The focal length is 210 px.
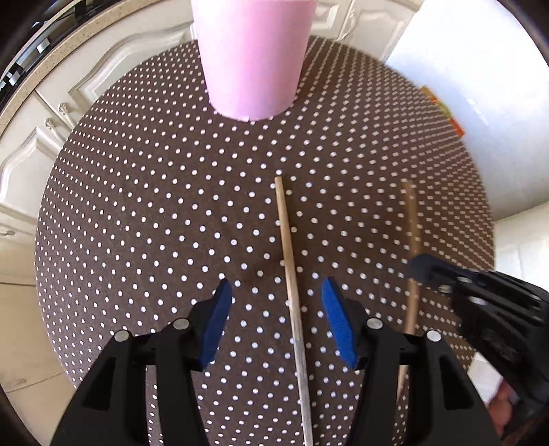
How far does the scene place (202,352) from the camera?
6.5 centimetres

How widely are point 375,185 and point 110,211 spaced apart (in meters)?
0.218

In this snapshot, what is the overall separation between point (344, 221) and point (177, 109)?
174mm

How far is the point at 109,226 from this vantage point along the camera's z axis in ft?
0.421

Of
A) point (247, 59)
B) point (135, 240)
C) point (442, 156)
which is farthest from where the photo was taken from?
point (442, 156)

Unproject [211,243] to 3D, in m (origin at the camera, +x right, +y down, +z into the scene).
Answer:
(-0.043, 0.009, 0.135)

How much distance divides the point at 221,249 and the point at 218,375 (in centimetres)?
9.0

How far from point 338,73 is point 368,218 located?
173 millimetres

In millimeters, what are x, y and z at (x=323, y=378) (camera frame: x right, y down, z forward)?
(34, 108, 123)

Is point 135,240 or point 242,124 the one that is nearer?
point 135,240

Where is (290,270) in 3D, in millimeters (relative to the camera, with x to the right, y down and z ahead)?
(9, 26, 134)

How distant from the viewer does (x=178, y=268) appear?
12.9 centimetres

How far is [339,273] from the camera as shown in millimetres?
140

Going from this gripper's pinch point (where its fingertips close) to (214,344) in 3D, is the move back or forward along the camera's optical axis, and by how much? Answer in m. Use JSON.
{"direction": "back", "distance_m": 0.053}

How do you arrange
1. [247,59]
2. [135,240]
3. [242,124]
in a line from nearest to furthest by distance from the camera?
1. [247,59]
2. [135,240]
3. [242,124]

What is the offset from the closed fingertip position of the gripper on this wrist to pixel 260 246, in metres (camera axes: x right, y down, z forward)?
(-0.010, -0.024, 0.008)

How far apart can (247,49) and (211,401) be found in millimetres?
232

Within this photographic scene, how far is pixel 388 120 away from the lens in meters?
0.177

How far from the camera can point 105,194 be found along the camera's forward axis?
13.2 centimetres

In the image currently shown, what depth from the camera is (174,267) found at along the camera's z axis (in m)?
0.129

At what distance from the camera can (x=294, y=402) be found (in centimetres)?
11.7

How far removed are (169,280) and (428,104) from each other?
358 millimetres

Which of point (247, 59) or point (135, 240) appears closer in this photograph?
point (247, 59)

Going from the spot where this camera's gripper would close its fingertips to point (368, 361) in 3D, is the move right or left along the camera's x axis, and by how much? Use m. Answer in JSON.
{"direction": "right", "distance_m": 0.033}

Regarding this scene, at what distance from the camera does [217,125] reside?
0.504 feet

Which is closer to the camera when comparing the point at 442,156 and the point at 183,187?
the point at 183,187

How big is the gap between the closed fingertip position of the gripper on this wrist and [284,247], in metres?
0.025
